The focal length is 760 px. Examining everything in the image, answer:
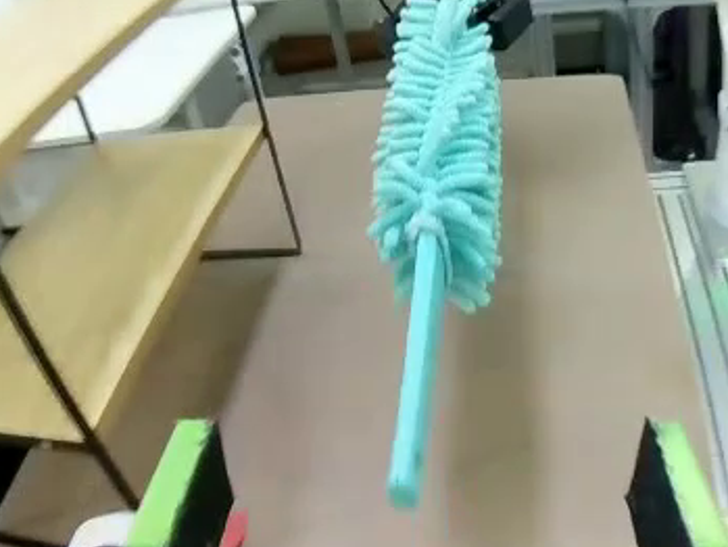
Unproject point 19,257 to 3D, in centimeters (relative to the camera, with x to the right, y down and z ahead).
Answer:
(-30.5, -1.0, 62.6)

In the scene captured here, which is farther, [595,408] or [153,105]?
[153,105]

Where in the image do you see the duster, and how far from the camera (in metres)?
(437, 153), 0.389 metres

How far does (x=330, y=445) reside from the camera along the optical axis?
61.4 cm

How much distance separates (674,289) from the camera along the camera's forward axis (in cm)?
67.9

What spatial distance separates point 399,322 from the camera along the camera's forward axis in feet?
2.361

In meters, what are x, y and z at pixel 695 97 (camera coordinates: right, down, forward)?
(1.123, -0.591, 2.354)

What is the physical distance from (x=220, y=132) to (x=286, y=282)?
0.173 meters

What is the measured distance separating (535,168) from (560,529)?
494 mm

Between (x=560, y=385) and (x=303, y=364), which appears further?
(x=303, y=364)

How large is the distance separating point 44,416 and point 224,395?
23.5cm

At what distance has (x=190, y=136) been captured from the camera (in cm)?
74.5

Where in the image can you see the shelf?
(101, 257)

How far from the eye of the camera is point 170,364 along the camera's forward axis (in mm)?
731

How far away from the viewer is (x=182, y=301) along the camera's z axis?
2.638 ft

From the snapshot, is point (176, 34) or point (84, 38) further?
point (176, 34)

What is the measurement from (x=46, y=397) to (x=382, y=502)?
0.845ft

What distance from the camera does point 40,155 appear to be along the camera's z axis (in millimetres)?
1359

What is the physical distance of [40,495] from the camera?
2.030 feet
